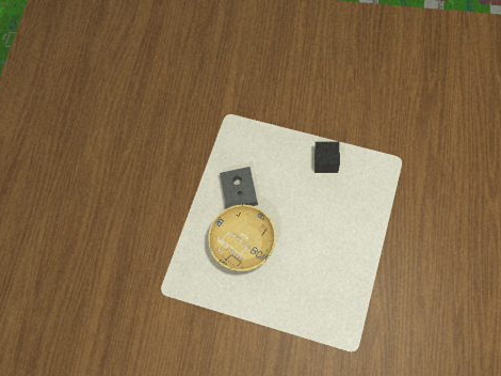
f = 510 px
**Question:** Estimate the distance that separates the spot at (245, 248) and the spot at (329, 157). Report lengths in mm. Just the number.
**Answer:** 203

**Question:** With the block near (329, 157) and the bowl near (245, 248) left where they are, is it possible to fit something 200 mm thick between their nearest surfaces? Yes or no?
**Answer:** no

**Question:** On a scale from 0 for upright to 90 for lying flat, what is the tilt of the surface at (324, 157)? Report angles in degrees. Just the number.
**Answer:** 90

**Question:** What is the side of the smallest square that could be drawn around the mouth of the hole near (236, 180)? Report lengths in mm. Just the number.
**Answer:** 16

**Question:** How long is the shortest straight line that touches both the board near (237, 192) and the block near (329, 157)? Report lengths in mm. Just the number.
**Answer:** 106

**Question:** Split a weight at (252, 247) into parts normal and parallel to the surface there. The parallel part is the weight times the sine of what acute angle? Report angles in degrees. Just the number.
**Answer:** 0

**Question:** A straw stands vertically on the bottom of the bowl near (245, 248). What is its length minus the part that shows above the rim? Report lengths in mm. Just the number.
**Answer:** 34

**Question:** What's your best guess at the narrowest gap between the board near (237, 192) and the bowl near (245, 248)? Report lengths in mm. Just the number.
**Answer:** 9

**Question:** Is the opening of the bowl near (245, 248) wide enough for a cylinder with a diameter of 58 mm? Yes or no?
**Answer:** yes

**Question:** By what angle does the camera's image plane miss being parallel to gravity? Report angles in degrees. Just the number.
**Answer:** 69

